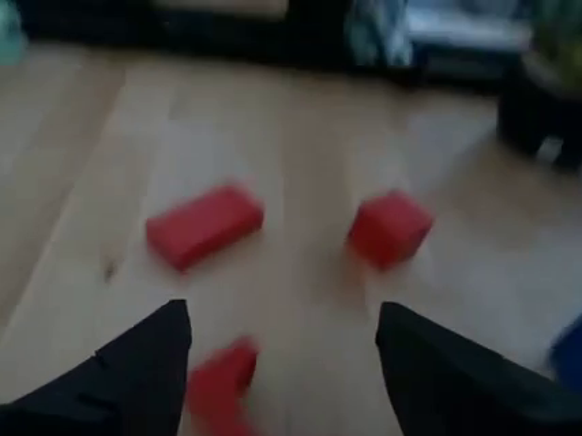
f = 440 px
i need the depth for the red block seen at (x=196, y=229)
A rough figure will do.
Relative to the camera, the red block seen at (x=196, y=229) sits at a depth of 9 inches.
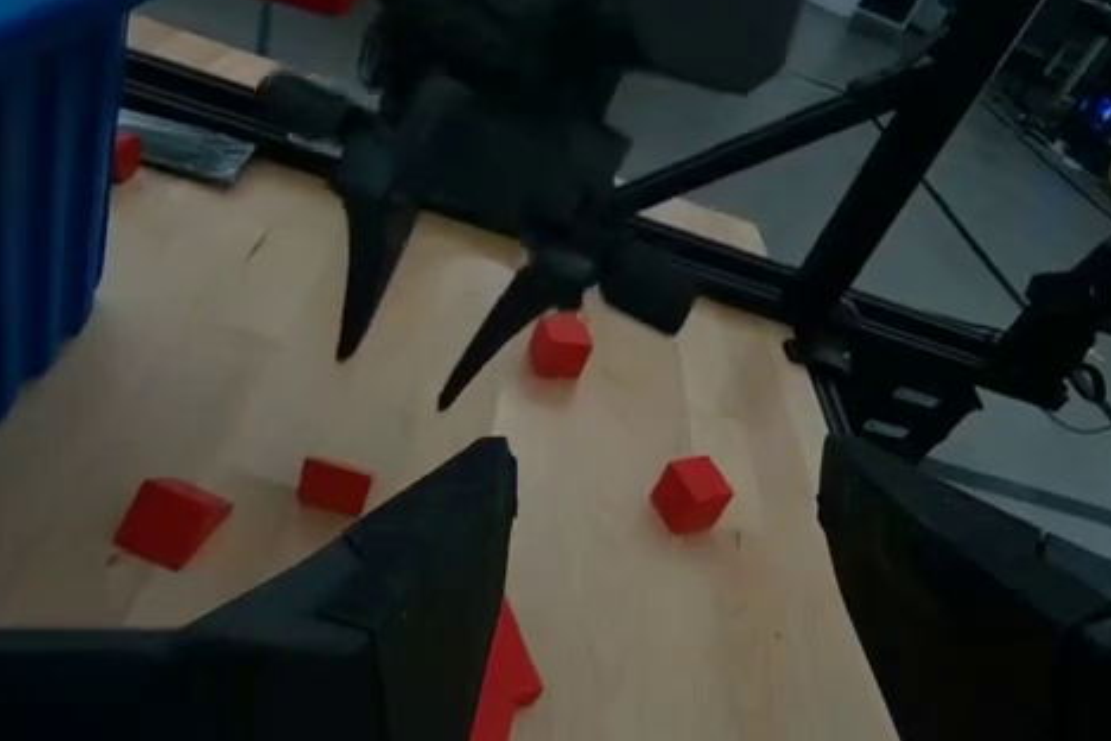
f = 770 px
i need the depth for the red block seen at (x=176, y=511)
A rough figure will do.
Relative to the camera, the red block seen at (x=176, y=511) sits at a depth of 13 inches.
